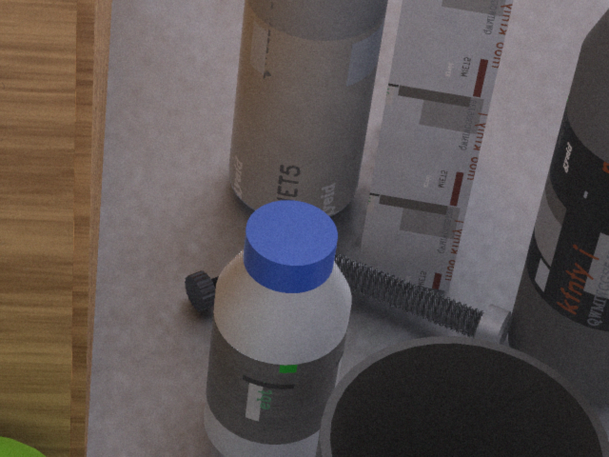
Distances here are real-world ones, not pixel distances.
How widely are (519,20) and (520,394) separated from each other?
0.303 m

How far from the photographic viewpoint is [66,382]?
0.576 metres

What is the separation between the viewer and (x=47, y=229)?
20.82 inches

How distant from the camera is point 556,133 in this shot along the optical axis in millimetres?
801

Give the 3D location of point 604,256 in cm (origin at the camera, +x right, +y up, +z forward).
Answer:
(10.3, -1.0, 64.2)

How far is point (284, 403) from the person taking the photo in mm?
631

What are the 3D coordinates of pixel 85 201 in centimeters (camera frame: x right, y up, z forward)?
(-6.2, 0.8, 52.6)

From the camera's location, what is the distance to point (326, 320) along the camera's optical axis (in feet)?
2.012

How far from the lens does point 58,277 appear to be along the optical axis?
0.543m

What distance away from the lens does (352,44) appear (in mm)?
682

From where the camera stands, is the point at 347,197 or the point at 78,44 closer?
the point at 78,44

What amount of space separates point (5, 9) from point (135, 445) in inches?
9.03

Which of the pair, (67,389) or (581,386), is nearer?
(67,389)

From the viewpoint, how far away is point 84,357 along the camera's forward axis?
57.4 centimetres

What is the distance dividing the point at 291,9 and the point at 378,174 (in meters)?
0.070

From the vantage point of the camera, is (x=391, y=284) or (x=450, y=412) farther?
(x=391, y=284)

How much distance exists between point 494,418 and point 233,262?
0.330ft
